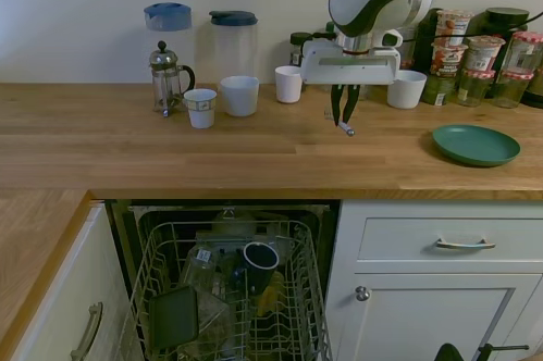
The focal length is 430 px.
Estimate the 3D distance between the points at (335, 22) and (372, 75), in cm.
21.1
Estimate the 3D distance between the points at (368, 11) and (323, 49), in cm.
19.0
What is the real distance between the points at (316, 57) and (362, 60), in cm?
9.7
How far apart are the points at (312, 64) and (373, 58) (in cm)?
12.4
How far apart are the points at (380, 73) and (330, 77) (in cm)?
10.4
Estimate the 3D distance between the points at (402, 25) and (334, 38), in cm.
14.5
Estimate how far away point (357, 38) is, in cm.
81.1
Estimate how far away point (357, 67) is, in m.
0.87
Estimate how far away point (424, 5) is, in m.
0.71
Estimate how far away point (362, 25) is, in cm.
68.2
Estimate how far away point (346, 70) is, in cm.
87.4
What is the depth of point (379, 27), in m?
0.71
